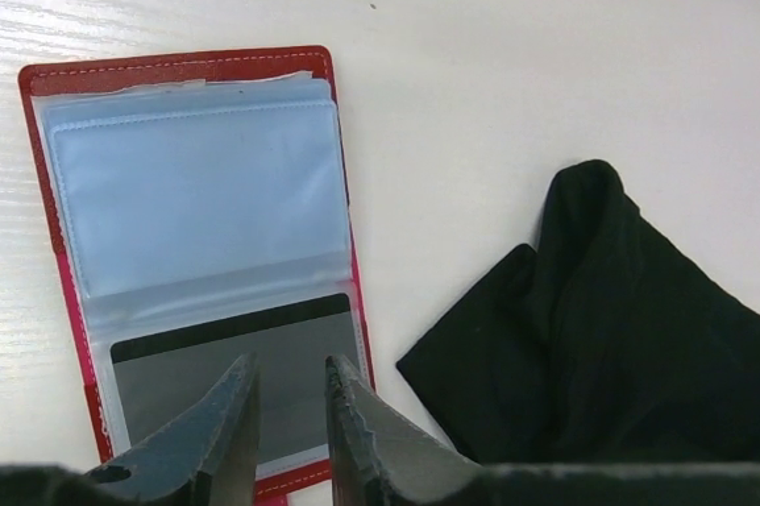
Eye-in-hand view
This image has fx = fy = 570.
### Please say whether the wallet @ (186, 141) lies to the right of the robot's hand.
no

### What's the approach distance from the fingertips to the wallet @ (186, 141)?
approximately 0.074 meters

